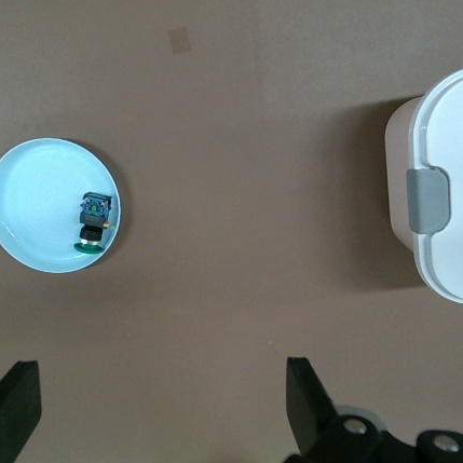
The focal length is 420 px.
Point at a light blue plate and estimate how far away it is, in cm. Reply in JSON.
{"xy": [39, 182], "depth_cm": 57.1}
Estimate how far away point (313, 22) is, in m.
0.516
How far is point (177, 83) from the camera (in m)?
0.538
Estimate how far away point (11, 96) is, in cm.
55.1
